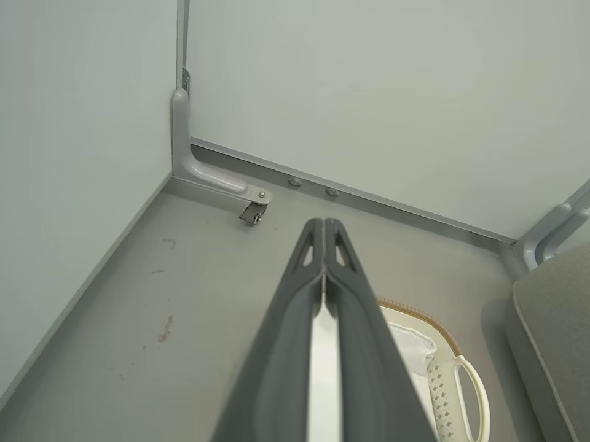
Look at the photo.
The camera depth at the surface at <98, 66> is 317 mm.
The surface at <541, 129> appears at a camera distance of 586 mm.
A string stretched from the surface at <112, 259> to the surface at <536, 142> would measure 902 mm.
From the camera's viewpoint, the farther of the surface at <45, 15> and the surface at <527, 79> is the surface at <527, 79>.
Of the surface at <120, 28> and the surface at <536, 142>, the one farther from the camera is the surface at <536, 142>.
Going straight from the surface at <98, 66> to the surface at <120, 28> covers 52 mm.
The distance from the camera to the surface at <112, 259> is 561 mm.
